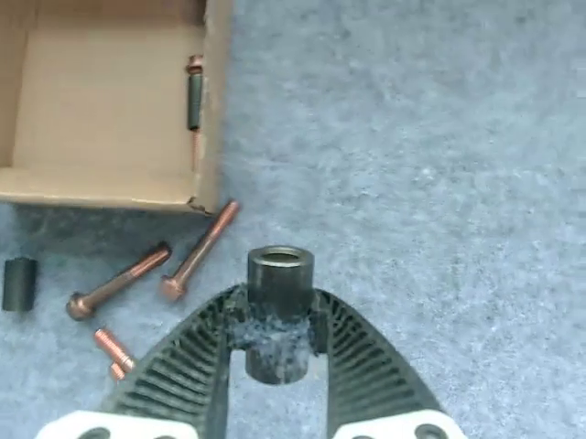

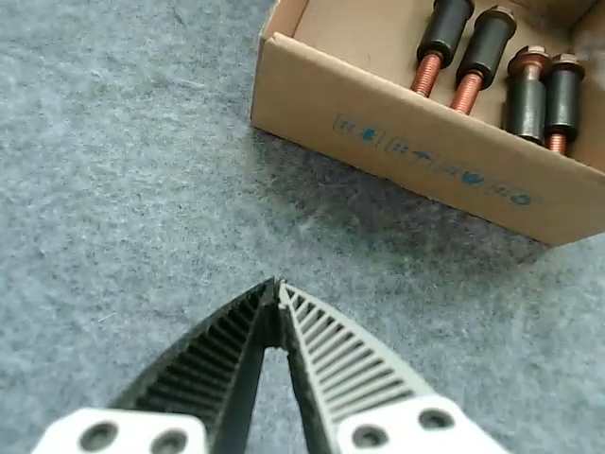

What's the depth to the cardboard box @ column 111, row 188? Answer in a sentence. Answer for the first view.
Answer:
The cardboard box @ column 111, row 188 has a depth from the camera of 25.2cm.
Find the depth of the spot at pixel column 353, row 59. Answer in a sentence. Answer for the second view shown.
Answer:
The spot at pixel column 353, row 59 is at a depth of 20.6cm.
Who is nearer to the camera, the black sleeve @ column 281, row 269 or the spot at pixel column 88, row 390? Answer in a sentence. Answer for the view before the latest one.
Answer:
In the comparison between the black sleeve @ column 281, row 269 and the spot at pixel column 88, row 390, the closer to the camera is the black sleeve @ column 281, row 269.
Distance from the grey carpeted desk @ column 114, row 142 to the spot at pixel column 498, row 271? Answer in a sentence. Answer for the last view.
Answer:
The spot at pixel column 498, row 271 and the grey carpeted desk @ column 114, row 142 are 16.9cm apart.
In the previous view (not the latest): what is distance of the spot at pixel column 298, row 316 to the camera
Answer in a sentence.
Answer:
The depth of the spot at pixel column 298, row 316 is 10.8cm.
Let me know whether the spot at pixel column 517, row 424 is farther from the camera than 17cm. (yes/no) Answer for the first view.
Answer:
Yes
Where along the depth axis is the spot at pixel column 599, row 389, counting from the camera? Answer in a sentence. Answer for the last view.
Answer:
Measured from the camera, the spot at pixel column 599, row 389 is 17.4cm away.
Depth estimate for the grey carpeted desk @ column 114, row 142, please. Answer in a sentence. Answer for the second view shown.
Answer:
The grey carpeted desk @ column 114, row 142 is at a depth of 17.2cm.
